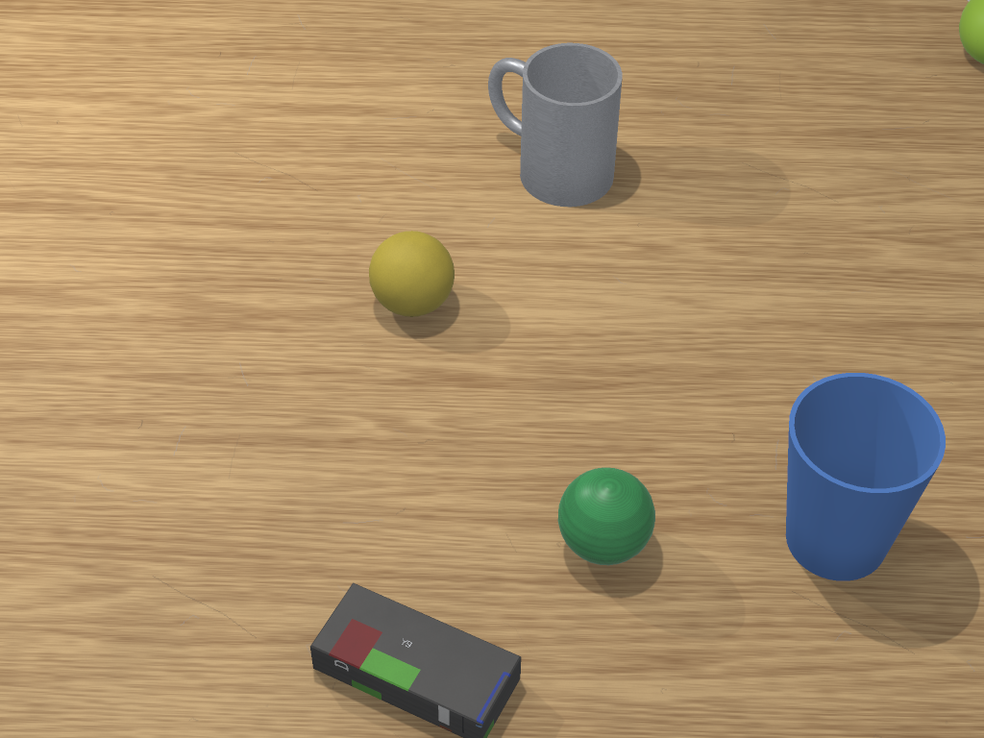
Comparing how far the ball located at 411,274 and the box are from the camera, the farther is the ball.
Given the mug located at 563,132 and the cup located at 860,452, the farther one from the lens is the mug.
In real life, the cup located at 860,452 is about 12 centimeters long.
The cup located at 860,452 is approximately 8 centimeters in width.
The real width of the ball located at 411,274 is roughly 6 centimeters.
